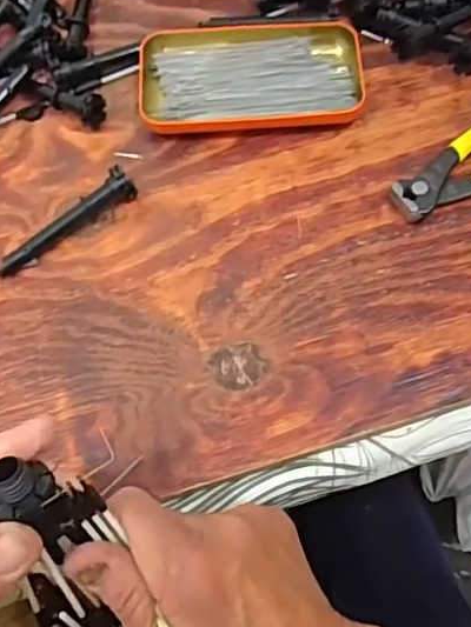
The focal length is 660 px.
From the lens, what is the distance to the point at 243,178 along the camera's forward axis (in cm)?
42.3

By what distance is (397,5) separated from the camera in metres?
0.456

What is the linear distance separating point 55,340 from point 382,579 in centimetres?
33.5

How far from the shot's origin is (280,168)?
423 millimetres

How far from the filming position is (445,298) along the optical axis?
380mm

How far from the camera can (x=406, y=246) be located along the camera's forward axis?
1.293 ft

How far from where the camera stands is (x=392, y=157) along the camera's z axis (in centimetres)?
42.1

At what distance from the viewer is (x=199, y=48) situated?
0.455 metres

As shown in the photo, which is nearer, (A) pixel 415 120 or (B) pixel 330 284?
(B) pixel 330 284

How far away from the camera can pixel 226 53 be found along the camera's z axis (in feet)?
1.494

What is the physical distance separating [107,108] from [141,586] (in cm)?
31.2

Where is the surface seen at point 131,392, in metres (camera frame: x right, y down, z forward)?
(-0.057, 0.044, 0.372)

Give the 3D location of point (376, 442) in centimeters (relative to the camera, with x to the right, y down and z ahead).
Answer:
(7.9, 7.3, 36.4)

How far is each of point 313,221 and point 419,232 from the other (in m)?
0.066

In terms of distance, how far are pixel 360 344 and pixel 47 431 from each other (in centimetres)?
18.2

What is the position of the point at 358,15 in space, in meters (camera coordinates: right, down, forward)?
(0.087, -0.209, 0.456)

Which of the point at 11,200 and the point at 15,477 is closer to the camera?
the point at 15,477

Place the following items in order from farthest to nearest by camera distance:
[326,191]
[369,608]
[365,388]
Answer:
[369,608], [326,191], [365,388]

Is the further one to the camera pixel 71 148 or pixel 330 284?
pixel 71 148

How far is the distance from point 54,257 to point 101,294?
0.040 meters

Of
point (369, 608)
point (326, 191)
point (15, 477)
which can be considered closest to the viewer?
point (15, 477)

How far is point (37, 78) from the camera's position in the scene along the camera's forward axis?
46.2 cm

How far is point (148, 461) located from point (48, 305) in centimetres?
11.4
